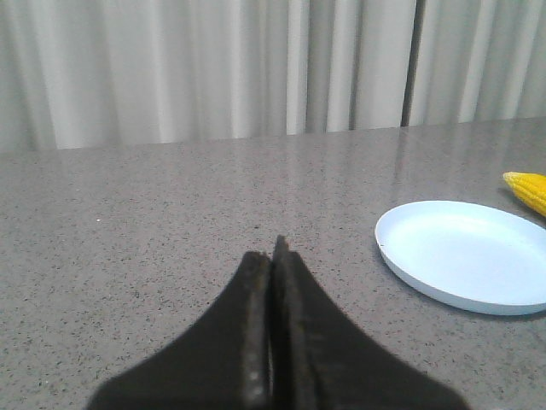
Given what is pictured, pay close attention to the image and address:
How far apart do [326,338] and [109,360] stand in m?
0.288

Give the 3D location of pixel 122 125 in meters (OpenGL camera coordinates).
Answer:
(-0.274, 0.110, -0.762)

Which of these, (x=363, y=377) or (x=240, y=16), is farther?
(x=240, y=16)

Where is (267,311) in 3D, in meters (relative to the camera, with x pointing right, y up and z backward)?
(-0.001, -0.029, -0.096)

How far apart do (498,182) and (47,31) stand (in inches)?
28.25

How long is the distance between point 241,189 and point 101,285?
0.242m

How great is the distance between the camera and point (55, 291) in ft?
1.256

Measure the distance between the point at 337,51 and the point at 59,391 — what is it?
681 millimetres

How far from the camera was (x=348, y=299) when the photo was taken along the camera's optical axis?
0.373 m

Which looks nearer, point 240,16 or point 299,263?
point 299,263

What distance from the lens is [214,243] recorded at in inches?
17.94

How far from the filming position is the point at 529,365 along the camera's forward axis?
0.307 meters

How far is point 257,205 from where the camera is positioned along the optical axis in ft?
1.763

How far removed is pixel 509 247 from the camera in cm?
44.4

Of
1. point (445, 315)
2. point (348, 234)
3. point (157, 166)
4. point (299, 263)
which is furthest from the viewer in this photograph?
point (157, 166)

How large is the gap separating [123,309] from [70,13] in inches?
20.49

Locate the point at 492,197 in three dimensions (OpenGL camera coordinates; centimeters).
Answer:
(29.1, -1.6, -56.1)

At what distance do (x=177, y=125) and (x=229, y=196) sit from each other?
0.884 feet

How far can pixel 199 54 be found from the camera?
2.432 feet

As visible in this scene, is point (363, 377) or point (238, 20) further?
point (238, 20)

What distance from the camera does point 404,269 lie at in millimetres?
382

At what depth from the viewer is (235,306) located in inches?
3.43

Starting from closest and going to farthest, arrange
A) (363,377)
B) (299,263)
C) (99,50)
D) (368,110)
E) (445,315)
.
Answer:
(363,377) < (299,263) < (445,315) < (99,50) < (368,110)
